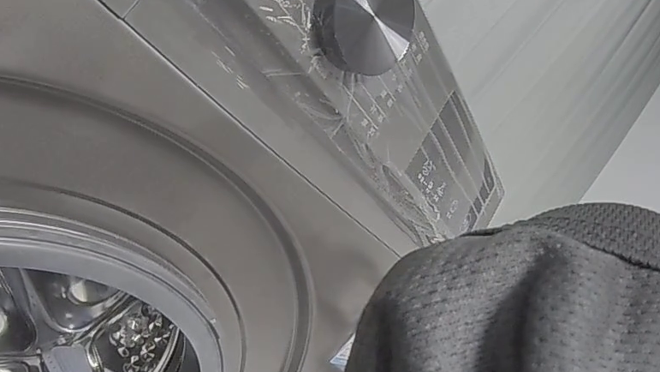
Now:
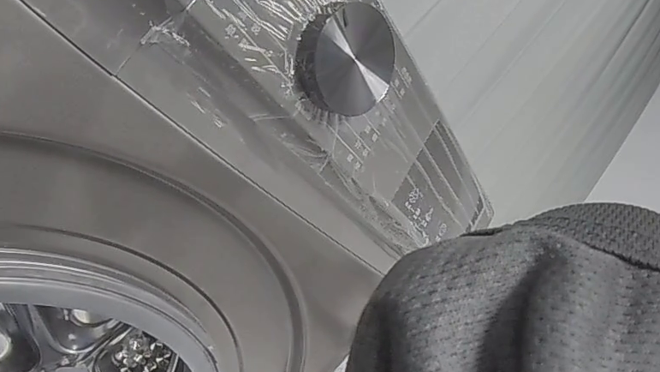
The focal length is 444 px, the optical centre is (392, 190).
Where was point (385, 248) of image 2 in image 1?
[396, 221]
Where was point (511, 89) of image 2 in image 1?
[516, 77]
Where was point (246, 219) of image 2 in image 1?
[255, 184]
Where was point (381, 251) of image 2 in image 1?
[392, 225]
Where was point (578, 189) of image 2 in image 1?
[578, 185]
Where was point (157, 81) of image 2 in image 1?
[168, 27]
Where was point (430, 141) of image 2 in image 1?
[444, 111]
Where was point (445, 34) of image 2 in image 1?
[452, 18]
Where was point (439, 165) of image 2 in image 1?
[452, 137]
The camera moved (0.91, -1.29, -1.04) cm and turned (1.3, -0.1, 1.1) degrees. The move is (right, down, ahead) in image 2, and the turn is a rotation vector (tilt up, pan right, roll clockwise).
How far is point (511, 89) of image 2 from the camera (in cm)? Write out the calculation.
Match in image 1: (516, 77)
Lens distortion: small
With the camera's turn undone = (516, 77) rotated by (-1.3, 0.1, -1.1) degrees = (514, 85)
Parallax in y = 85 - 89 = -4 px, too small to triangulate
Estimated depth ≈ 135.3 cm
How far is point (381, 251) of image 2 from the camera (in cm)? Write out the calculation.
Match in image 1: (392, 225)
Lens distortion: small
With the camera's turn undone = (392, 225) rotated by (-1.3, 0.1, -1.1) degrees = (394, 235)
Parallax in y = 235 - 251 = -16 px
Pixels from centre = 235 - 190 = 45 px
Depth = (focal length · move down - pixels from centre · move ahead) / parallax = (444 · (-1.29) - 45 · (-1.04)) / (-16) = (-572.76 - (-46.8)) / (-16) = -525.96 / (-16) = 32.9 cm
